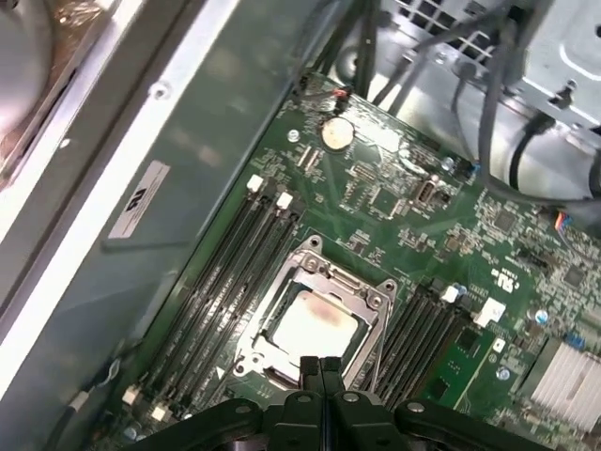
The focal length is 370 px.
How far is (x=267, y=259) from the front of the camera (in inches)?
9.22

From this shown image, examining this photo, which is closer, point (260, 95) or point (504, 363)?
point (260, 95)

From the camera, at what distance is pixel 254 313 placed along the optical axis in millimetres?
236

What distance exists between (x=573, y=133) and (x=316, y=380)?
0.25 metres

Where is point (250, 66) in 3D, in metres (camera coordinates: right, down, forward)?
(-0.019, -0.065, 0.147)

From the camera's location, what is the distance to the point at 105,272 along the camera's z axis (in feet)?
0.44

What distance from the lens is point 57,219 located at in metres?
0.09

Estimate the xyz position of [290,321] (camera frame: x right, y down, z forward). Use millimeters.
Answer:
(-5, 57, 230)

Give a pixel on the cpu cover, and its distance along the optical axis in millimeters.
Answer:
[324, 272], 232 millimeters

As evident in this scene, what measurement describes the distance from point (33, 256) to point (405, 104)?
0.768 ft

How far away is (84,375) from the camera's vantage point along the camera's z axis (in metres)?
0.18

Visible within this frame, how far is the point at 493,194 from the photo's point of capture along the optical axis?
240 millimetres

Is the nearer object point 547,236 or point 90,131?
point 90,131

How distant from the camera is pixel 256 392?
23.7cm

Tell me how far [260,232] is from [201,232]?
37 mm

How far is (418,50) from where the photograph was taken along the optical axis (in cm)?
25.1

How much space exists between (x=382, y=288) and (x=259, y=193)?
9.8 centimetres

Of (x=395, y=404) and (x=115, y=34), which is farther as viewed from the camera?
(x=115, y=34)
